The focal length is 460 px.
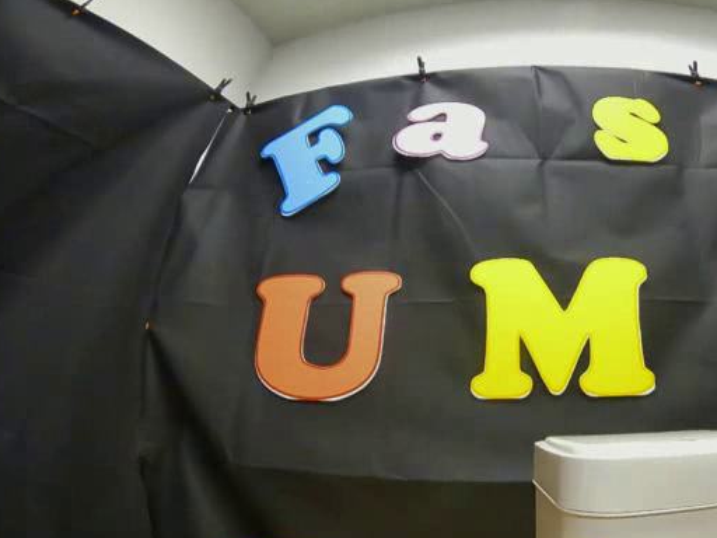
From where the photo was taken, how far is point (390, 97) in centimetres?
113.0

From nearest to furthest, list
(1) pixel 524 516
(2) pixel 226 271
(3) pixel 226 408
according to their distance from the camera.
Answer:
1. (1) pixel 524 516
2. (3) pixel 226 408
3. (2) pixel 226 271

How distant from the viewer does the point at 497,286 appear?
2.669 ft

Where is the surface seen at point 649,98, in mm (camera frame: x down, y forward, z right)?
(-562, 921, 693)

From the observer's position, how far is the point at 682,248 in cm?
73.4

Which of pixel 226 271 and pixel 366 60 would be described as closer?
pixel 226 271

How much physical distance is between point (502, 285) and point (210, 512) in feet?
2.579

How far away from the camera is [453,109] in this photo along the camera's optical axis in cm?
104.6

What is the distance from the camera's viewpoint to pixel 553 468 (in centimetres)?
26.3

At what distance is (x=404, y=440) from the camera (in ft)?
2.411

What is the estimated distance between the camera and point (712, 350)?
631 millimetres

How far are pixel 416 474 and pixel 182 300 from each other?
0.627 meters

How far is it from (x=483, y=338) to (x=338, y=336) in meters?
0.281

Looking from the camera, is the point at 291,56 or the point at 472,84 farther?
the point at 291,56

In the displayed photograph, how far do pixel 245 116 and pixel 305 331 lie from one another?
77.3 cm

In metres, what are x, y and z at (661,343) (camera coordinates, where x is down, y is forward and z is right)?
(0.134, 0.674, 0.551)

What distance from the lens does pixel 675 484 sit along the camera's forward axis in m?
0.191
